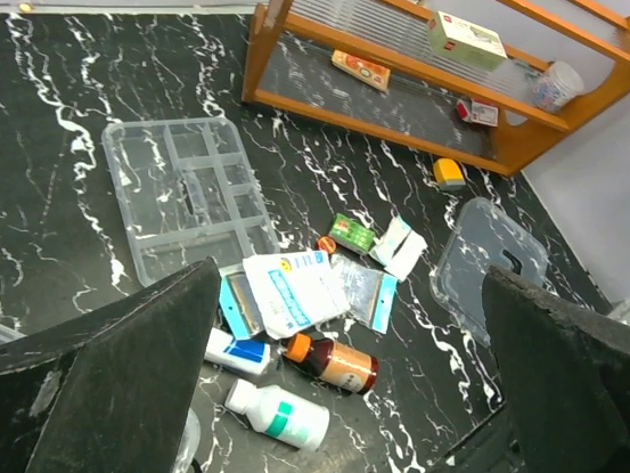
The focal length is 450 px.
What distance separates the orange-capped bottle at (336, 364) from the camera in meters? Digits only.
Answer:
0.476
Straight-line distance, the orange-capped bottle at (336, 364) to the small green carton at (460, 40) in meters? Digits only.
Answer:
0.450
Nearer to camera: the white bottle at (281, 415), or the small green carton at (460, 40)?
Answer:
white bottle
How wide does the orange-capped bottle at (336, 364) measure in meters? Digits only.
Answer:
0.040
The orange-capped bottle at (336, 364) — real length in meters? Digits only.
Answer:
0.102
